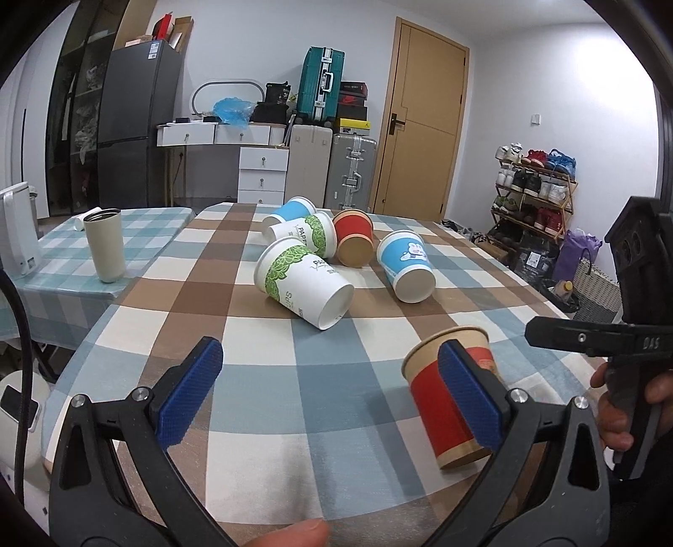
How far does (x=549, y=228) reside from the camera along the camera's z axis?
1.595 m

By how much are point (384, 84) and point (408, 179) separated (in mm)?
1152

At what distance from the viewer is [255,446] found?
15.7cm

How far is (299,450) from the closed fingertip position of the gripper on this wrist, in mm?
112

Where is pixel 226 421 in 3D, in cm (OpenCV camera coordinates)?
(-8.4, 12.5, 17.1)

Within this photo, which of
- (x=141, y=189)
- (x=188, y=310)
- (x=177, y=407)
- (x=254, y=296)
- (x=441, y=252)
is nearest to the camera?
(x=177, y=407)

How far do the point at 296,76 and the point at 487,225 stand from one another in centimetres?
256.0

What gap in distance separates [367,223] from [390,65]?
2769 millimetres

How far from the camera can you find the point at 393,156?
2.675m

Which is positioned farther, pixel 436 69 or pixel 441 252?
pixel 436 69

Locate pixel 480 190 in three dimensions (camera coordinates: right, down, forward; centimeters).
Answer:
(179.4, -91.3, 263.5)

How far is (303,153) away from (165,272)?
5.934 ft

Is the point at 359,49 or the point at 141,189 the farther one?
the point at 359,49

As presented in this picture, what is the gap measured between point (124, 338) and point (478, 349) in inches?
13.54

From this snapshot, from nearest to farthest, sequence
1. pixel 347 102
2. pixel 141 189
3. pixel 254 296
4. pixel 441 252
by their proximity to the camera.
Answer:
pixel 254 296, pixel 441 252, pixel 141 189, pixel 347 102

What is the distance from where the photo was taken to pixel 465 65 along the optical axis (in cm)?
225.0

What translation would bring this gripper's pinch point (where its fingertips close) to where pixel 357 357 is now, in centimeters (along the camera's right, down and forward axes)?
(2.9, 6.3, 13.7)

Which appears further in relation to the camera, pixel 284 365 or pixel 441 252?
pixel 441 252

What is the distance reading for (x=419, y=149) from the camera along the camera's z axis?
2.697 metres

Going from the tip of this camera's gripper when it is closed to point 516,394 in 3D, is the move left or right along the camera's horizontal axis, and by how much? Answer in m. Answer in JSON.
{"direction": "right", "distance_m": 0.062}

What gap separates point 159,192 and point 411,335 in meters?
2.373

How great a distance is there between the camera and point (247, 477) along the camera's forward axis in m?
0.131

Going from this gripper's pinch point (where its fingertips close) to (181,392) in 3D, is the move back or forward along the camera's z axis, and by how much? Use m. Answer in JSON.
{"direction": "back", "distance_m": 0.051}

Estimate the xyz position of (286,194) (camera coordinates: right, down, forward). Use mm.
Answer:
(-361, -596, 2056)

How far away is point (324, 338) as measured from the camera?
0.944 feet

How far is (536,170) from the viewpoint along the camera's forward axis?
5.316 feet

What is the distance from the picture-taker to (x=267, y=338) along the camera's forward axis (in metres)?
0.272
